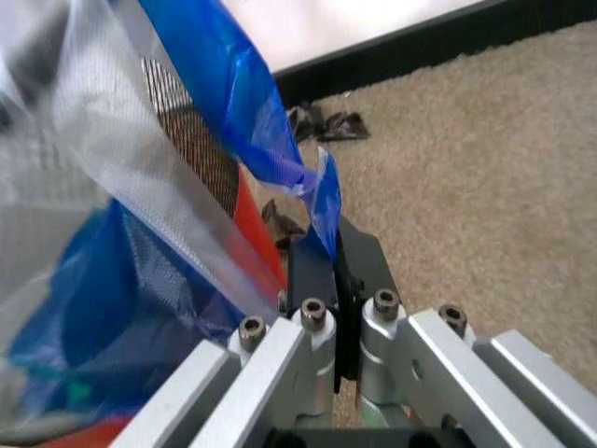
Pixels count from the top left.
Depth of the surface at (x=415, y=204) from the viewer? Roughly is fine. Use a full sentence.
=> Seen from the camera, the surface at (x=415, y=204) lies at a depth of 12 in.
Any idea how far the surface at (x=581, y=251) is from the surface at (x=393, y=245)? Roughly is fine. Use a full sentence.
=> The surface at (x=581, y=251) and the surface at (x=393, y=245) are 6 in apart.
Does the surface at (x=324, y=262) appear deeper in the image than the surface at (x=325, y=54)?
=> No.
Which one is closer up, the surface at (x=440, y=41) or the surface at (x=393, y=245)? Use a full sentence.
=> In this photo, of the surface at (x=440, y=41) and the surface at (x=393, y=245), the one closer to the camera is the surface at (x=393, y=245).
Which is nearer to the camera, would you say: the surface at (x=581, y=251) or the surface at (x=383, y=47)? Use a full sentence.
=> Of the surface at (x=581, y=251) and the surface at (x=383, y=47), the camera is closer to the surface at (x=581, y=251).
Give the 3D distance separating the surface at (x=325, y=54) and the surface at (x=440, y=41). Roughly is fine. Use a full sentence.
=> Measured point to point, the surface at (x=325, y=54) and the surface at (x=440, y=41) are 6 in apart.
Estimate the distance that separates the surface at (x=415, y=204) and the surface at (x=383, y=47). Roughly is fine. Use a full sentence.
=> A straight line from the surface at (x=415, y=204) to the surface at (x=383, y=47) would be 7 in long.
